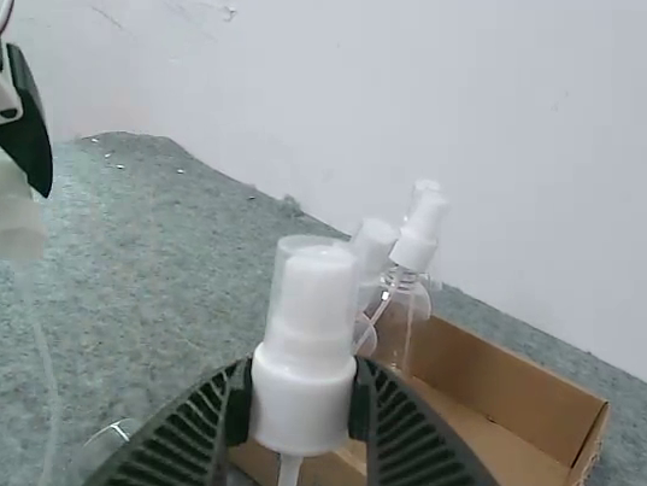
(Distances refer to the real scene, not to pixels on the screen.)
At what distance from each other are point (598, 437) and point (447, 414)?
0.098 meters

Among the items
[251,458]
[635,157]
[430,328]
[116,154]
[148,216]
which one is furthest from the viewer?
[116,154]

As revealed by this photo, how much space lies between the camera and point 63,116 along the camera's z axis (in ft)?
3.492

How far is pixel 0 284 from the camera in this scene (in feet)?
1.415

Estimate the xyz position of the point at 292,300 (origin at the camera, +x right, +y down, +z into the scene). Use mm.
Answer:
(-7, 12, 117)

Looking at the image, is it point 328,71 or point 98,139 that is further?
point 98,139

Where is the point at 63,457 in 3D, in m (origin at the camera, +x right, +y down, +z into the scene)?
(-0.136, 0.112, 0.284)

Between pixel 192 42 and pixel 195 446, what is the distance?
31.46 inches

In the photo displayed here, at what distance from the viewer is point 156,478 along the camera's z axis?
86mm

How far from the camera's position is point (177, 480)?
0.088 meters

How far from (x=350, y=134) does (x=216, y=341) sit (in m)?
0.355

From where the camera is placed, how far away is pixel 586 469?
0.273m

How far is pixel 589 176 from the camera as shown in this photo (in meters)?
0.516

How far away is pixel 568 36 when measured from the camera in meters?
0.501

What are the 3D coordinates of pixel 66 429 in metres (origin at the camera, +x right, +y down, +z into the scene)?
(-0.142, 0.103, 0.301)

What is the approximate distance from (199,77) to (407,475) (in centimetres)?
80.1

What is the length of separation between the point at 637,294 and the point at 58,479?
495mm

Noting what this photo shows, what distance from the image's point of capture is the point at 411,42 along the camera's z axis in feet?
1.955

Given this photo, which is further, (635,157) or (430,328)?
(635,157)

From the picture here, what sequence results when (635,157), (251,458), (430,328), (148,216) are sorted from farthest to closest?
(148,216) > (635,157) > (430,328) > (251,458)

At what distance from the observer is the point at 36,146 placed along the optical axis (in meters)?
0.210

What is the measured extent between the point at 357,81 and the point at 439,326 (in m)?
0.376

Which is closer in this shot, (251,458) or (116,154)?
(251,458)
